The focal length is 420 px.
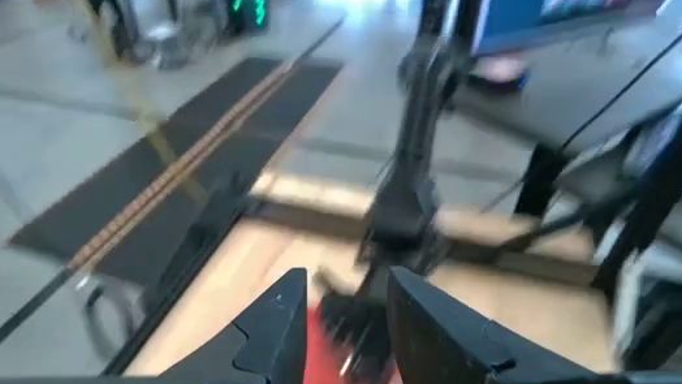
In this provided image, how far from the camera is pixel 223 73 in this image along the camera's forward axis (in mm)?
3817

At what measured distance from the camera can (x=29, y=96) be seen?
336.7 cm

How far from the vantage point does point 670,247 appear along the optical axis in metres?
0.825

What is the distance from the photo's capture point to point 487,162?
270.6 centimetres

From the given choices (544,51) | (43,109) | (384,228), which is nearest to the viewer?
(384,228)

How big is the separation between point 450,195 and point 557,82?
126.0cm

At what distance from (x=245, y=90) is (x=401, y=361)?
362.4cm

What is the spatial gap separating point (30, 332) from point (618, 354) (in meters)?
1.956

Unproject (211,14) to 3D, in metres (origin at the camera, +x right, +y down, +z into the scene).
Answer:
(-1.442, -1.964, 4.675)

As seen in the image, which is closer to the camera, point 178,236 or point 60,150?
point 178,236

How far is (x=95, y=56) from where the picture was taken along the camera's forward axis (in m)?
4.088

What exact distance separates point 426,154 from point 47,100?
12.493 ft

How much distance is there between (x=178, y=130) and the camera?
2.953m

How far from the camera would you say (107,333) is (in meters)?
1.560

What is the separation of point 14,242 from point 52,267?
326 mm

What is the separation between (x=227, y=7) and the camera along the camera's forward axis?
4.519 m

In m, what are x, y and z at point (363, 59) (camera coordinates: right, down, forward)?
(0.211, -1.259, 4.085)

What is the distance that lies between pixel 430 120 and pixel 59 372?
167.0 centimetres

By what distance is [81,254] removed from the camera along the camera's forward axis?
1.950 m

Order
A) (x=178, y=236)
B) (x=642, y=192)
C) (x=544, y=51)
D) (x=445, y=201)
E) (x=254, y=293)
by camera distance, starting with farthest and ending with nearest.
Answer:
(x=445, y=201) → (x=178, y=236) → (x=544, y=51) → (x=254, y=293) → (x=642, y=192)

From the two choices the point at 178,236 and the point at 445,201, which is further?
the point at 445,201

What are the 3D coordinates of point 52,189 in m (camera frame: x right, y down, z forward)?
(-1.692, -0.017, 2.360)

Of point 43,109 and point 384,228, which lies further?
point 43,109
